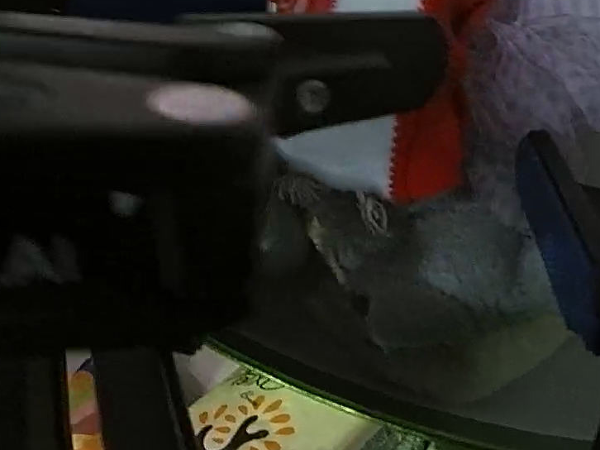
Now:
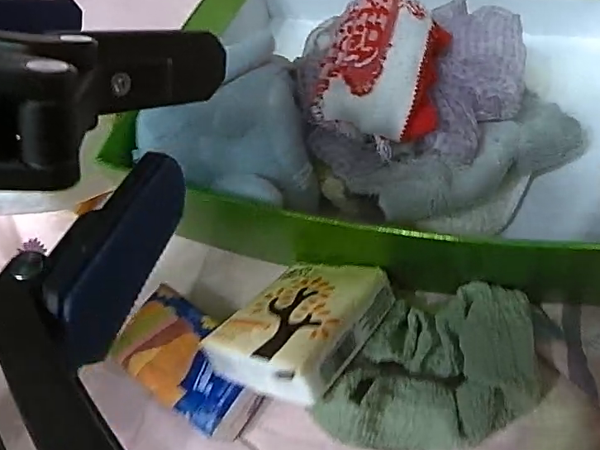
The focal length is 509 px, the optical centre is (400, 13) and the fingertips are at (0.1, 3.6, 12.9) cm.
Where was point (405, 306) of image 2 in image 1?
[422, 449]
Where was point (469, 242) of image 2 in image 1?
[526, 428]
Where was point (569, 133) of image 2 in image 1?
out of view
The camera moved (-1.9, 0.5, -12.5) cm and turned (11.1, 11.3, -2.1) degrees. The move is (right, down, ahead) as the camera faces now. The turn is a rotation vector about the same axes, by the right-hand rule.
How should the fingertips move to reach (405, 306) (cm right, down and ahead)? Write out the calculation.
Same point in image 1: (422, 449)
Lens distortion: too large to triangulate
Depth by eye ≈ 20.4 cm
Right of the camera ≈ 0.2 cm
Down from the camera ≈ 13.4 cm
From the fingertips = (right, down, depth) − fingertips = (0.2, 13.4, 20.4) − (0.1, 3.6, 12.9) = (0.1, 9.8, 7.5) cm
Between the fingers? no
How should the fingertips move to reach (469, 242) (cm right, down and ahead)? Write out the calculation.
Same point in image 1: (526, 428)
Lens distortion: too large to triangulate
Depth by eye ≈ 17.4 cm
Right of the camera ≈ 2.6 cm
Down from the camera ≈ 8.5 cm
From the fingertips = (right, down, depth) − fingertips = (2.6, 8.5, 17.4) − (0.1, 3.6, 12.9) = (2.5, 4.9, 4.5) cm
Between the fingers? no
